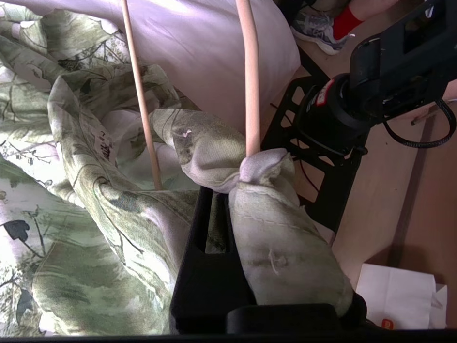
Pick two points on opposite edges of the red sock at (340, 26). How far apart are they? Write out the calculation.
Actual size ≈ 10.1 cm
Endpoints: (333, 33), (353, 15)
Apparent size = √((353 - 333)² + (33 - 15)²) = 27 px
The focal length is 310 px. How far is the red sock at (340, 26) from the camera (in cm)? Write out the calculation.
Depth = focal length × actual size / apparent size = 310 × 10.1 / 27 = 116.0 cm
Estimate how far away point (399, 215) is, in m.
1.355
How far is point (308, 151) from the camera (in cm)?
48.1
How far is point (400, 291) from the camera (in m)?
1.144
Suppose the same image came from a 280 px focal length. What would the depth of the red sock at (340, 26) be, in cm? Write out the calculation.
Depth = focal length × actual size / apparent size = 280 × 10.1 / 27 = 104.7 cm
